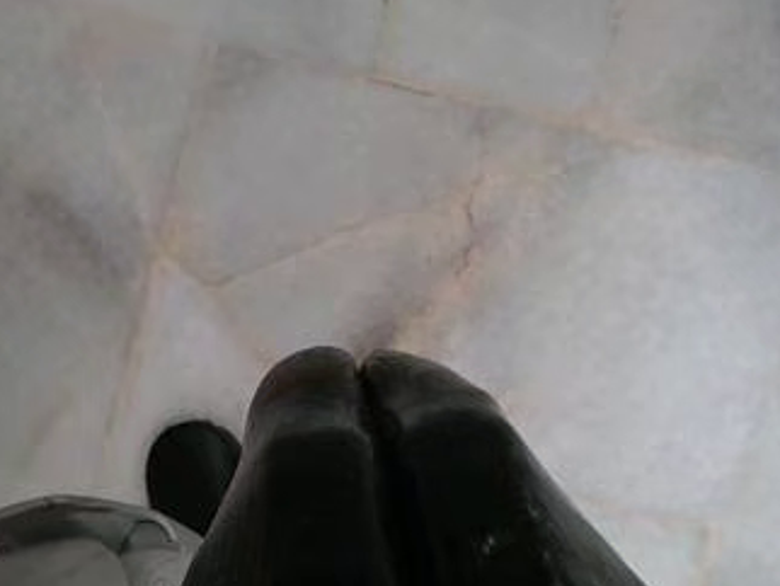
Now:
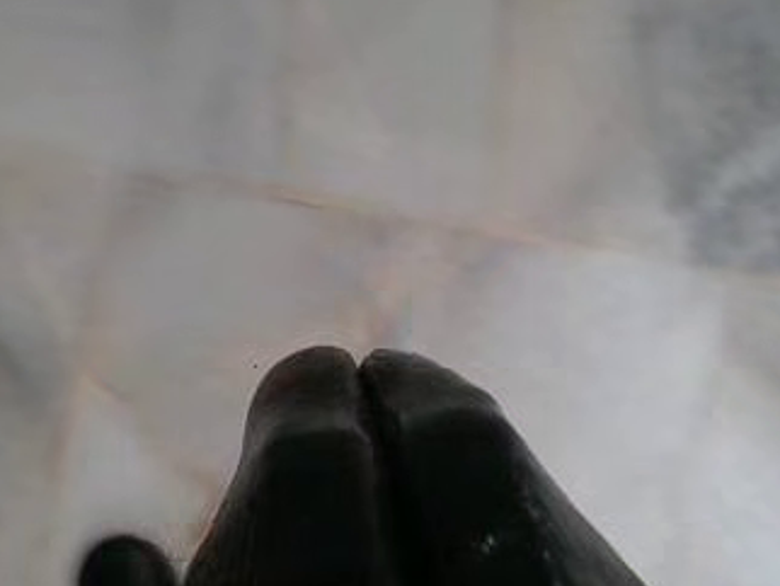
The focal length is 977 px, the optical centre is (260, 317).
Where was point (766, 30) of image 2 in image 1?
out of view
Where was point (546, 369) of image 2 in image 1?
[644, 277]
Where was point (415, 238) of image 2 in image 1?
[519, 132]
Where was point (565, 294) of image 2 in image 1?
[671, 200]
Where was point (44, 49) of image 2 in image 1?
out of view
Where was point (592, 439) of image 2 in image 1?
[684, 352]
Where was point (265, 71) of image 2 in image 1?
out of view
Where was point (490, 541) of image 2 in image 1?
on the gripper
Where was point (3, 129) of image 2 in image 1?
out of view
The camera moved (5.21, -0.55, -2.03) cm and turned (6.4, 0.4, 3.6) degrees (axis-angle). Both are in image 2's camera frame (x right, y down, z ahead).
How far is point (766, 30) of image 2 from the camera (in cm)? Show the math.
In image 1: out of view, so can't triangulate
Estimated depth ≈ 69.8 cm
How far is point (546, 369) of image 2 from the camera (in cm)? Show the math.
In image 1: (644, 277)
Lens distortion: small
Without the rotation = (644, 277) rotated by (-6.4, -0.4, -3.6) degrees = (636, 362)
Shift in x = 636 − 546 = 90 px
Pixels from centre = 636 − 260 = 376 px
Depth = (focal length × move right − pixels from centre × move ahead) ÷ shift = (977 × 5.21 − 376 × (-2.03)) ÷ 90 = (5090.17 − (-763.28)) ÷ 90 = 5853.45 ÷ 90 = 65.0 cm
